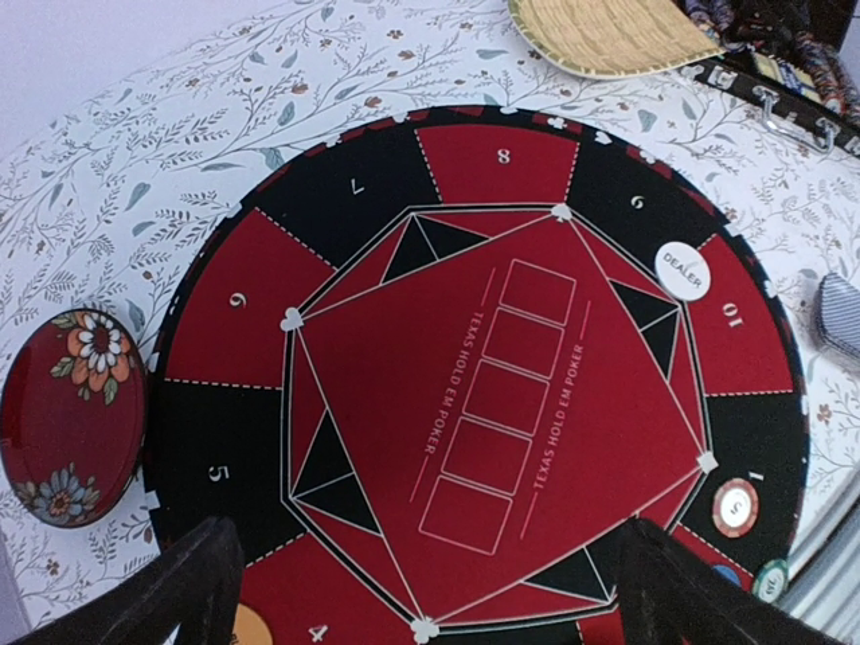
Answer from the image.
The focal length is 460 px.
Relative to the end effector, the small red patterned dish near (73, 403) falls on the left.
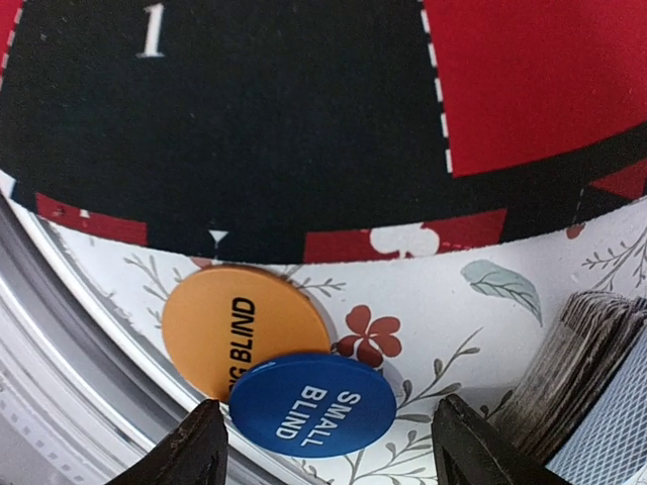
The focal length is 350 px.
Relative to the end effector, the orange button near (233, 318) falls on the left.
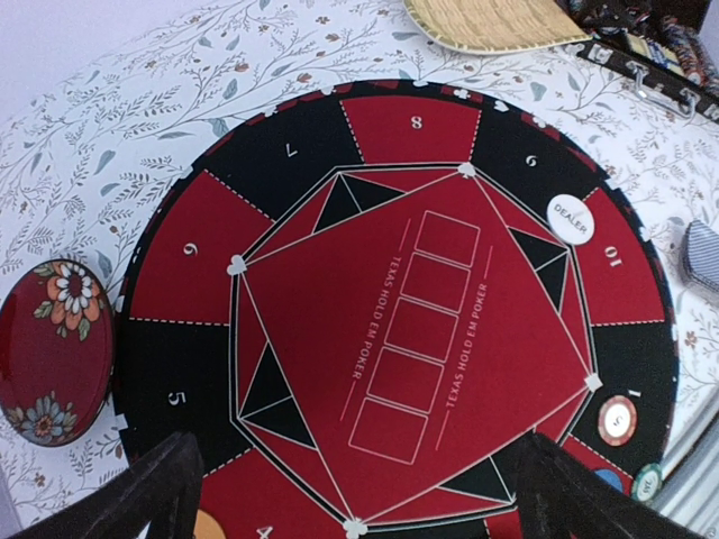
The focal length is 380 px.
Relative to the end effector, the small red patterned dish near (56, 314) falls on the left.
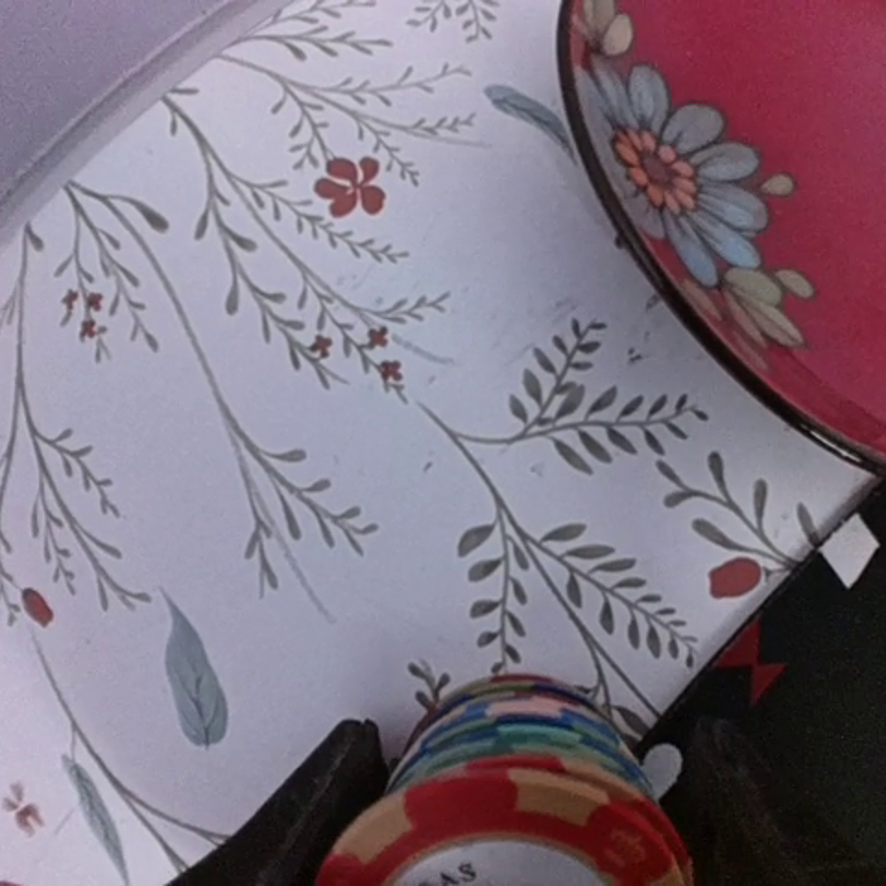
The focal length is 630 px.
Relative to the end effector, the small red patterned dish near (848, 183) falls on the right.
